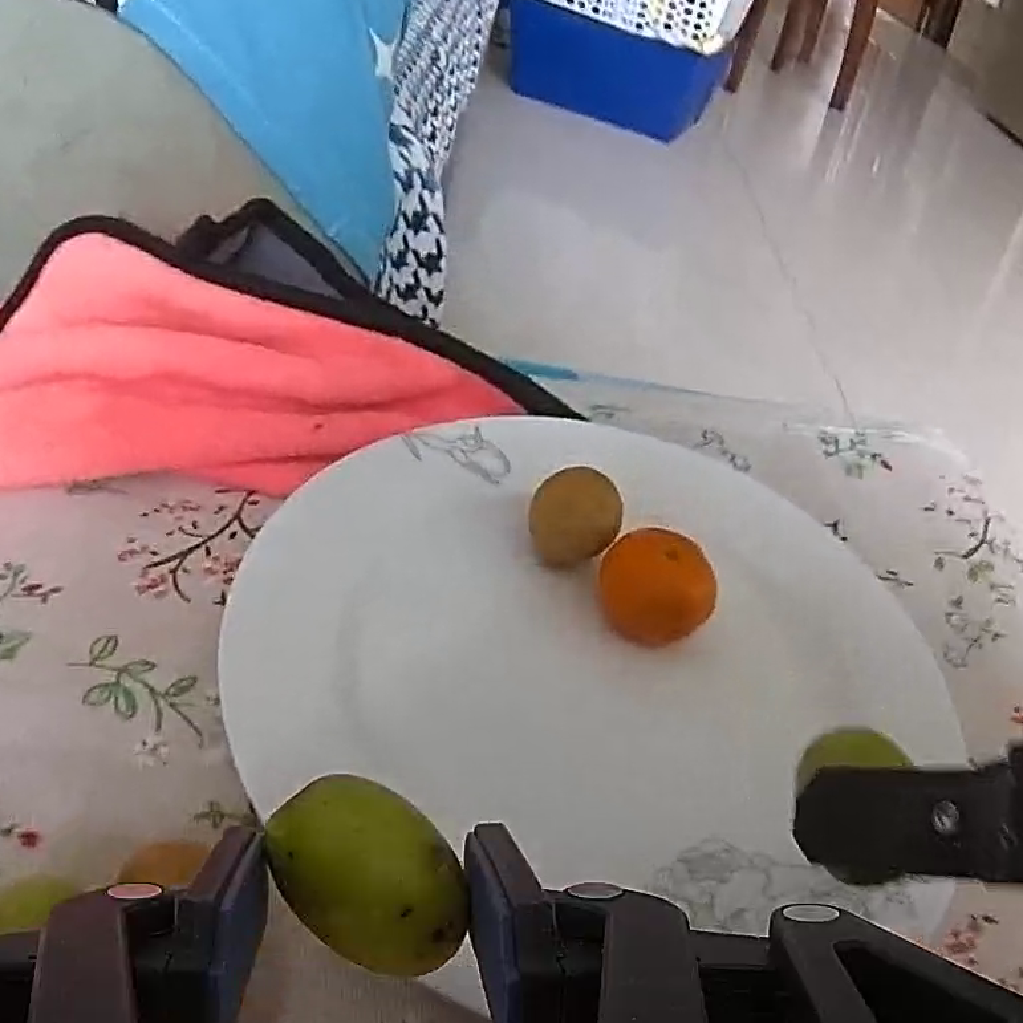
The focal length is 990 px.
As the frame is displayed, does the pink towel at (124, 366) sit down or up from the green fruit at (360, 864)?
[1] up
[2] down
[1]
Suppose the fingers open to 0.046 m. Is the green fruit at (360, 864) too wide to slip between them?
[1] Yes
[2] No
[2]
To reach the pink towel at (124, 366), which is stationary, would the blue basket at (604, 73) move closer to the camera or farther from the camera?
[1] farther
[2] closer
[2]
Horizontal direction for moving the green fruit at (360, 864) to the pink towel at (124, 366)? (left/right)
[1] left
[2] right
[1]
